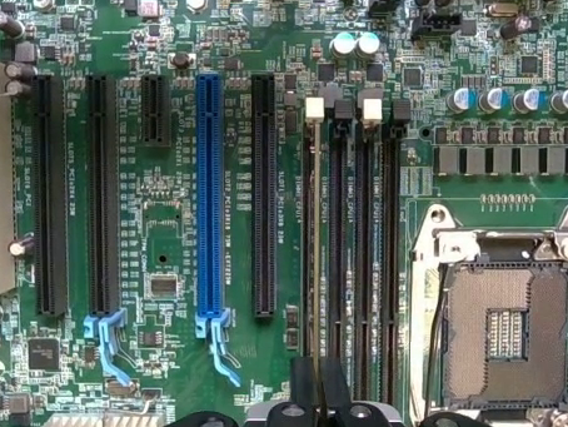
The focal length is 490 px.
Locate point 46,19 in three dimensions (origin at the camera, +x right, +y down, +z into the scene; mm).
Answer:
(-91, -75, 184)

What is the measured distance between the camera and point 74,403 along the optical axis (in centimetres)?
19.7

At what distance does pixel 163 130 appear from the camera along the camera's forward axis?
0.185m

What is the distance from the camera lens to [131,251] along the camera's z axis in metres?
0.193

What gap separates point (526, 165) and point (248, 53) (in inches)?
4.54

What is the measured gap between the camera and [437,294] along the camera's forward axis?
19.6 cm

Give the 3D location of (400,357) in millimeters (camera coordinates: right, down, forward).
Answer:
(46, 57, 198)

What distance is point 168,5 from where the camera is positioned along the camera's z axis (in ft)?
0.606

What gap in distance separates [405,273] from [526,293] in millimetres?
49

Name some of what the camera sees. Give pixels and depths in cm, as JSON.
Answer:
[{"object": "chip socket", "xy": [508, 332], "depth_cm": 19.8}]

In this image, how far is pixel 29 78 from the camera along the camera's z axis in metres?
0.181

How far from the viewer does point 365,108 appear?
0.171 meters

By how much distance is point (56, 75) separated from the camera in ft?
0.608

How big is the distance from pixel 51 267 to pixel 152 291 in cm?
3.9

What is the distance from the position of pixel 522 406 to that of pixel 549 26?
151 millimetres
